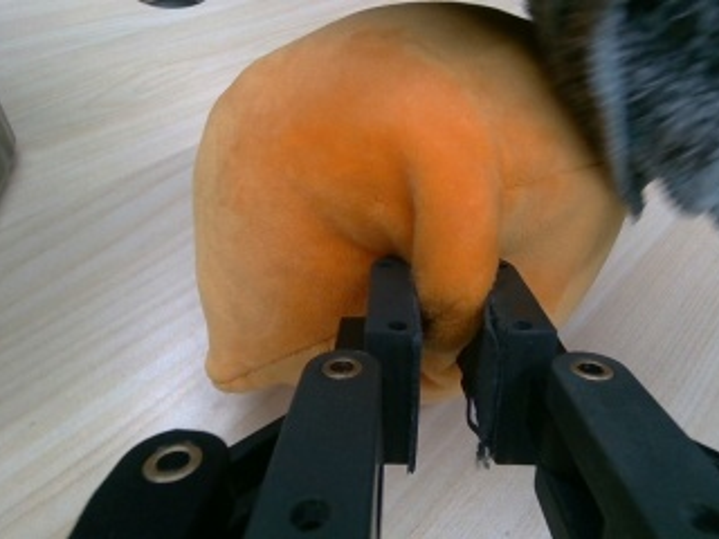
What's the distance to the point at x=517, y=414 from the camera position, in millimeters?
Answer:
77mm
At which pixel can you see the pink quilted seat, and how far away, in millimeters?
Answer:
I'd need a view that shows the pink quilted seat, and this one doesn't.
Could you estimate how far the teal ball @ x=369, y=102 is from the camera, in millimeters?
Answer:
I don't see a teal ball.
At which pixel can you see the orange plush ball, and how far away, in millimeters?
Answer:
x=371, y=212, 95mm
